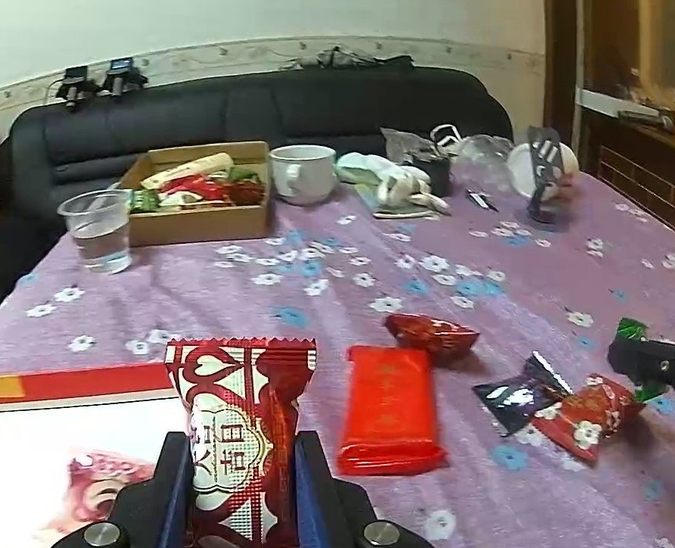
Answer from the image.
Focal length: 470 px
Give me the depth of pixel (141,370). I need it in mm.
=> roughly 266 millimetres
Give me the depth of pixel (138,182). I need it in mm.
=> roughly 656 millimetres
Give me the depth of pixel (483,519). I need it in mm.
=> roughly 216 millimetres
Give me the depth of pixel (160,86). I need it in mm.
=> roughly 1524 millimetres
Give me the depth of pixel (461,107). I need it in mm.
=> roughly 1643 millimetres
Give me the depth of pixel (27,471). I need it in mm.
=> roughly 207 millimetres
